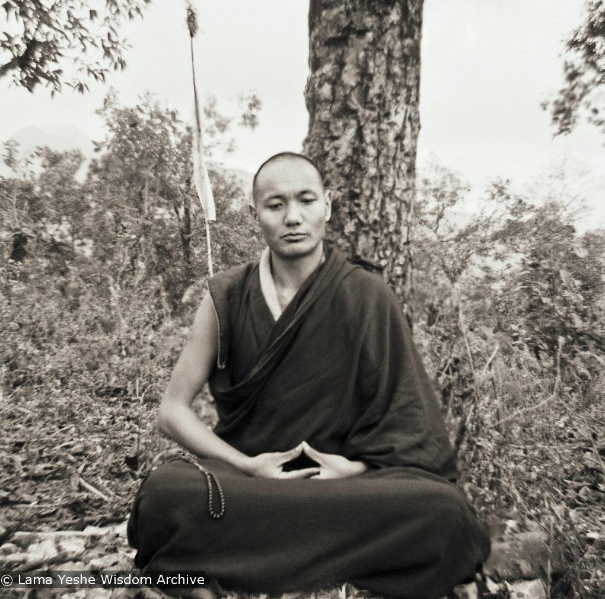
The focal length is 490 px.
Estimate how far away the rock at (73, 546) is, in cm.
255.7
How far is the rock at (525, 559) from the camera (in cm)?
232.4
